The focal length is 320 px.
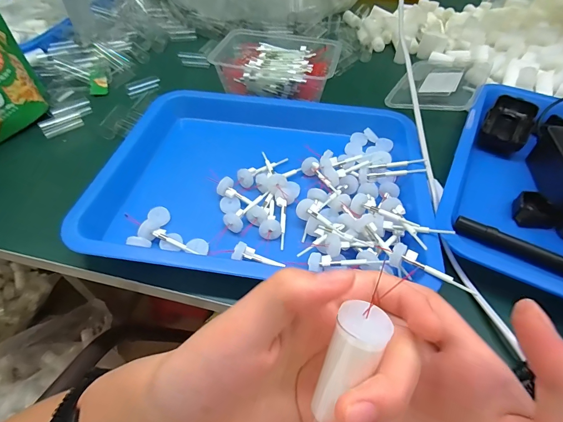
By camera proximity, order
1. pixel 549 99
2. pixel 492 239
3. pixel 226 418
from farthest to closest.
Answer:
1. pixel 549 99
2. pixel 492 239
3. pixel 226 418

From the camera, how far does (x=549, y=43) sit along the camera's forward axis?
0.528 meters

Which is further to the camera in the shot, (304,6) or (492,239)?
(304,6)

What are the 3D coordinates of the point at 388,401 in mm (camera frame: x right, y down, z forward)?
(37, 65, 111)

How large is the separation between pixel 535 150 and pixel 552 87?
0.160 meters

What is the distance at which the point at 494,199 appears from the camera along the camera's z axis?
381mm

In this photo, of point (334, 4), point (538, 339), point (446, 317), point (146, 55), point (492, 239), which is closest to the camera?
point (538, 339)

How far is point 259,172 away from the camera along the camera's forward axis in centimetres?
35.7

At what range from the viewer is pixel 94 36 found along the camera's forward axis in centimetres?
57.6

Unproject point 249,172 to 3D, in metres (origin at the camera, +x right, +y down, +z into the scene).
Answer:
(-0.035, -0.042, 0.351)

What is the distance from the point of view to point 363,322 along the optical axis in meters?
0.123

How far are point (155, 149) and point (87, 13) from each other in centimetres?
38.0

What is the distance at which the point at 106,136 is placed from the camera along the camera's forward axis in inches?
16.10

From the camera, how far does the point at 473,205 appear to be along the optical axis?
0.382m

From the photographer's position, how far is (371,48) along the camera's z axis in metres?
0.577

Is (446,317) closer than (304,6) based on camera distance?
Yes

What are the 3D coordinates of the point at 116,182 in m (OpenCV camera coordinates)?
(-0.172, -0.030, 0.336)

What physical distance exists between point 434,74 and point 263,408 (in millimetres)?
536

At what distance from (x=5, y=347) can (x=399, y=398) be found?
27.96 inches

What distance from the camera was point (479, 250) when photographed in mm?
303

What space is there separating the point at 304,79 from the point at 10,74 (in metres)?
0.365

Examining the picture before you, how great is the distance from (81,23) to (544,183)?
0.741 m

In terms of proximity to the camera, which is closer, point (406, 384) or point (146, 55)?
point (406, 384)
